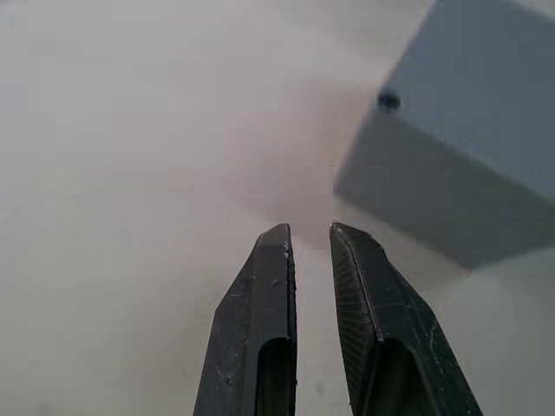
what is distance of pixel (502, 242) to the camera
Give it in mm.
119
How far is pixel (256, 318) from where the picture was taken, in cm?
6.1
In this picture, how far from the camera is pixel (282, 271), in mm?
71
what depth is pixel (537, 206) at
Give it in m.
0.097
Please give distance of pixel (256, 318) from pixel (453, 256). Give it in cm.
11.7
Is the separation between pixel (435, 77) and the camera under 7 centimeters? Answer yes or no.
No
